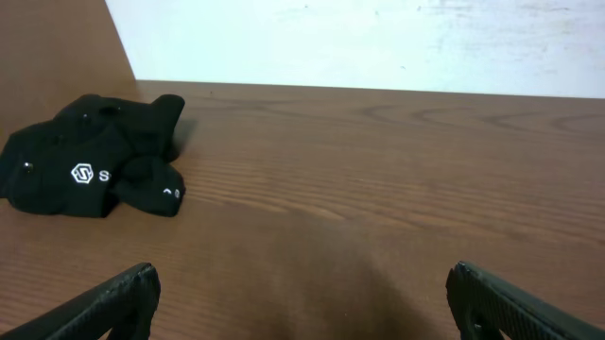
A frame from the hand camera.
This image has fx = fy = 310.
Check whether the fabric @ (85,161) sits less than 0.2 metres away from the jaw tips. Nope
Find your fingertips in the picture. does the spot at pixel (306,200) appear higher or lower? Higher
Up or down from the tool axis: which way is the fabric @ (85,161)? Down
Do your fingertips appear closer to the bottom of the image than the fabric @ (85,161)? Yep
